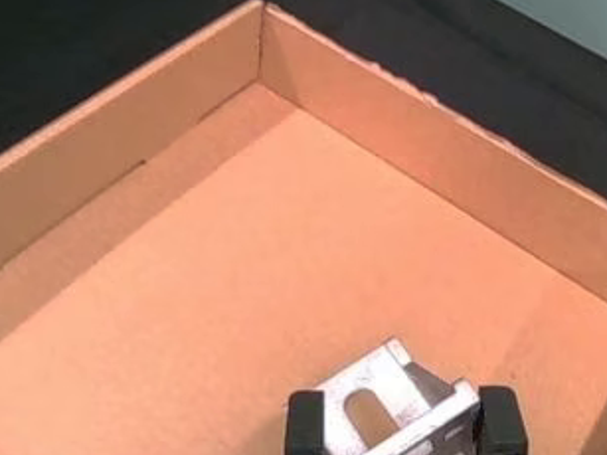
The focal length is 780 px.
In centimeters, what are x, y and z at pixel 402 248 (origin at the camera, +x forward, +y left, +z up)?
(28.5, -3.6, -0.7)

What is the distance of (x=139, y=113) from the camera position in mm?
277

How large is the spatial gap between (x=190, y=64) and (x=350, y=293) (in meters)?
0.102

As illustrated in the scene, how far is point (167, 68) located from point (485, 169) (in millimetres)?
120

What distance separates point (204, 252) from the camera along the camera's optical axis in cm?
27.4

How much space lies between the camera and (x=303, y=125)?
31.7 cm

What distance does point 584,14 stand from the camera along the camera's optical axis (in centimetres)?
65.8

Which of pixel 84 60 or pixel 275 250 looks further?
pixel 84 60

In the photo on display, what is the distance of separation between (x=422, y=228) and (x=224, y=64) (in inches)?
3.92

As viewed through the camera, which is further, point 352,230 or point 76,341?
point 352,230

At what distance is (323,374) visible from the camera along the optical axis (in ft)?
0.825

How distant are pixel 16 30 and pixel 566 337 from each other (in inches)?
10.04

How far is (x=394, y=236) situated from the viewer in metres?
0.288

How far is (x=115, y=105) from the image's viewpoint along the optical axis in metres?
0.264

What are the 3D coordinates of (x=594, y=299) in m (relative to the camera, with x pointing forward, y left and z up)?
(0.282, -0.106, -0.026)

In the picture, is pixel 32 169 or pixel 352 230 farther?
pixel 352 230

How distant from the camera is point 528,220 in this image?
282mm
